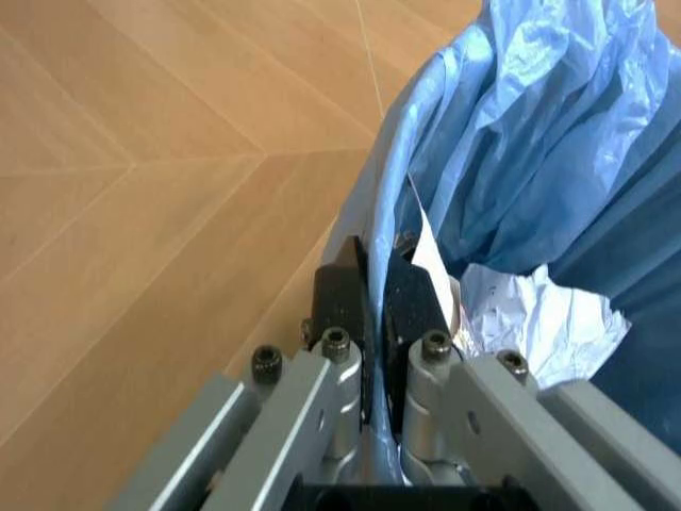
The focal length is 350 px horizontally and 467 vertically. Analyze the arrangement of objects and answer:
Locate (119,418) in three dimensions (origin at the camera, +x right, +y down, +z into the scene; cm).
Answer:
(-23.4, 12.9, 36.7)

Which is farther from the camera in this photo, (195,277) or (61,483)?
(195,277)

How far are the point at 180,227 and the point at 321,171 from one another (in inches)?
8.06

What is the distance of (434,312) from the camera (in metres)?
0.100

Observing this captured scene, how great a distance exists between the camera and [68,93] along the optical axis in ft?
1.814

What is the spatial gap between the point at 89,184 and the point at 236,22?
341 mm

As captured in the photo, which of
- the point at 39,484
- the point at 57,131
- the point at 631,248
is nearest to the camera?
the point at 631,248

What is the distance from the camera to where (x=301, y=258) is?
454 mm

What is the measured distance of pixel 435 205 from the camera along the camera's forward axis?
17.0 cm

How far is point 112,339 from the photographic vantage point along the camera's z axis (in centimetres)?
40.1

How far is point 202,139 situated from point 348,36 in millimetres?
309

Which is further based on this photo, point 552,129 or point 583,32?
point 552,129

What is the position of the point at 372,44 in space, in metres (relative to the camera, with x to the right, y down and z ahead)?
(0.064, -0.296, 0.638)

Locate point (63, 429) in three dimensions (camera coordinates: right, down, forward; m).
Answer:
(-0.289, 0.135, 0.361)

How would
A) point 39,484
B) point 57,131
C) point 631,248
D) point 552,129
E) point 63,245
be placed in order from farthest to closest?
point 57,131, point 63,245, point 39,484, point 631,248, point 552,129

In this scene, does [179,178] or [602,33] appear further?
[179,178]

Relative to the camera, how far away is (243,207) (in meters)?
0.482

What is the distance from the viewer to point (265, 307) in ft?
1.395

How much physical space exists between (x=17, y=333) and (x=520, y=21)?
0.533 m

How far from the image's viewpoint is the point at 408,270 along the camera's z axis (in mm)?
111

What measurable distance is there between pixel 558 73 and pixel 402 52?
53.8cm

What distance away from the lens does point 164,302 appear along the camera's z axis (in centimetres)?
42.1

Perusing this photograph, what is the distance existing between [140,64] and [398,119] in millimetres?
631
